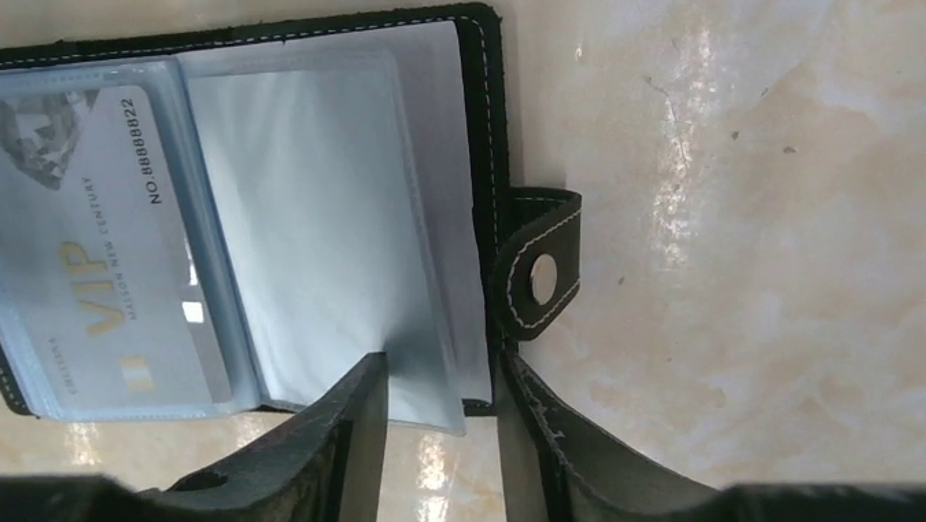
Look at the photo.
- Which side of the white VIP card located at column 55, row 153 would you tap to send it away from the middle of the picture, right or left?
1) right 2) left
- 1
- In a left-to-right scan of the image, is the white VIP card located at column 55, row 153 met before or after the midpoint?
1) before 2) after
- 1
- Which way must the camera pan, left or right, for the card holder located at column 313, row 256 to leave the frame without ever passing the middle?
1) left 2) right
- 2
